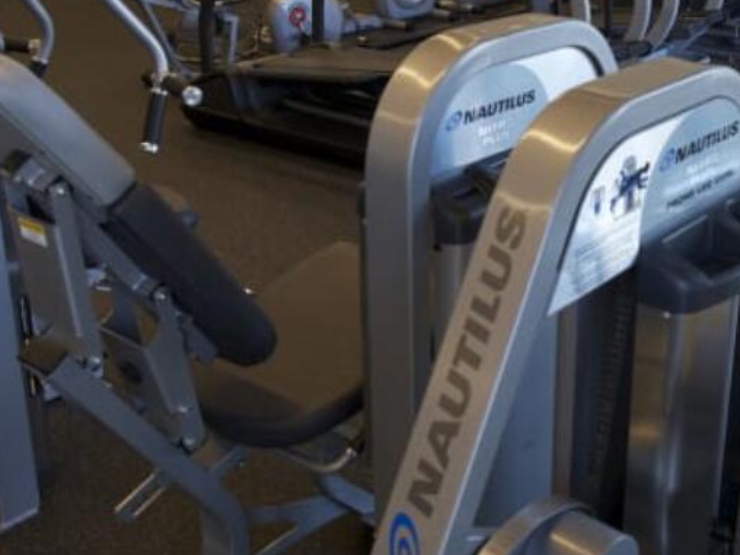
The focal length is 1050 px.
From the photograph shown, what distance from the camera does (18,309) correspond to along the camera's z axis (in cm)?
246

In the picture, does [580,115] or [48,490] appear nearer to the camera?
[580,115]

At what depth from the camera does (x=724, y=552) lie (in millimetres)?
1475

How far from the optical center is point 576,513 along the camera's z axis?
1.15m

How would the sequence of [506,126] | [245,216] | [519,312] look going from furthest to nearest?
1. [245,216]
2. [506,126]
3. [519,312]

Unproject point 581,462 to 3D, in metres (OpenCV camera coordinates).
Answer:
(0.26, 0.23, 1.31)

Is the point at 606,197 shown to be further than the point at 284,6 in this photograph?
No

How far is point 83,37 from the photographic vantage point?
6557 millimetres

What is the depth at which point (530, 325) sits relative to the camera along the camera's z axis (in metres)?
0.99

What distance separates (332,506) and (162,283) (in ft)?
2.57

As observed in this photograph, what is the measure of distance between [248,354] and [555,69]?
617 mm

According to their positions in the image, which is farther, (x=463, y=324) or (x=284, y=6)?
(x=284, y=6)

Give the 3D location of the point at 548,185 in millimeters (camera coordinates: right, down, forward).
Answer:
(167, -85, 971)

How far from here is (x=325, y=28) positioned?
198 inches

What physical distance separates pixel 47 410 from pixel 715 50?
4434 mm

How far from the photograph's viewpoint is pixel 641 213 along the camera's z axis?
3.63 feet

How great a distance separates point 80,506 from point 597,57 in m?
1.58

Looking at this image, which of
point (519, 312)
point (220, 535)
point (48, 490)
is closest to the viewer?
point (519, 312)

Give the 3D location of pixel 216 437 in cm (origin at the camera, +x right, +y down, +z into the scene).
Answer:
(-24, 26, 186)

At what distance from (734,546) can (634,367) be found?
44 centimetres

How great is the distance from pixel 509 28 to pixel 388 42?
3.80m

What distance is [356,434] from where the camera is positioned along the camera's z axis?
1.81 meters

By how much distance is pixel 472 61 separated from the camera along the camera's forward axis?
52.2 inches
